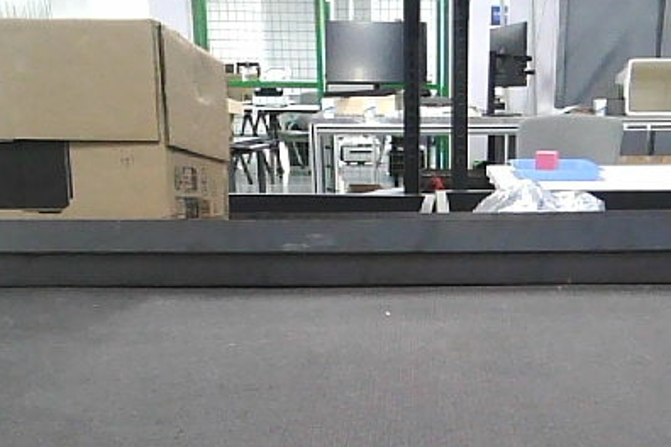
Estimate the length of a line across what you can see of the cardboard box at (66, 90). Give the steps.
Real size: about 21.3 cm
Edges: (66, 21), (66, 217)
Size in pixels = 217 - 21 = 196 px
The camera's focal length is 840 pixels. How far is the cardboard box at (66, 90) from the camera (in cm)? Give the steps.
Depth = focal length * real size / size in pixels = 840 * 21.3 / 196 = 91.3 cm
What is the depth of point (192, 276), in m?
0.97
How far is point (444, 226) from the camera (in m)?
0.95
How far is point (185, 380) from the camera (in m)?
0.68
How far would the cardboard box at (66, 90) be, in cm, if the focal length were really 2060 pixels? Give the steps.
Depth = focal length * real size / size in pixels = 2060 * 21.3 / 196 = 223.9 cm
